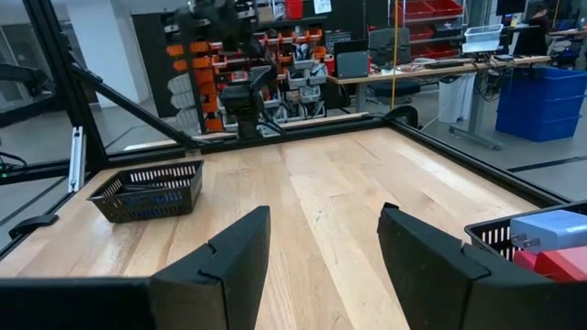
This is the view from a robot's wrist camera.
Operator: Let me know the depth of the spot at column 459, row 16.
Options: 44 cm | 200 cm | 94 cm | 425 cm
Robot: 425 cm
Operator: the depth at the spot at column 190, row 98?
Options: 395 cm | 268 cm
Robot: 268 cm
Operator: Given 100 cm, is the spot at column 506, row 127 nearer the camera than that?
Options: No | Yes
Robot: No
Operator: From this vantage point, how far off is the spot at column 276, row 92?
Options: 235 cm | 483 cm
Robot: 235 cm
Operator: Can you tell how far the spot at column 569, row 166 is from the camera?
Options: 217 cm | 525 cm | 818 cm | 337 cm
Robot: 217 cm
Operator: Could you estimate how far the spot at column 82, row 87 is from the camera?
Options: 284 cm | 605 cm | 63 cm | 134 cm
Robot: 63 cm
Operator: What is the direct line distance between the spot at column 569, row 166 and the spot at column 276, row 92?
Options: 226 cm | 118 cm
Robot: 226 cm
Operator: Tell me the distance from the viewpoint to the spot at column 559, row 163.
Options: 445 cm | 1769 cm | 223 cm | 887 cm
Robot: 223 cm
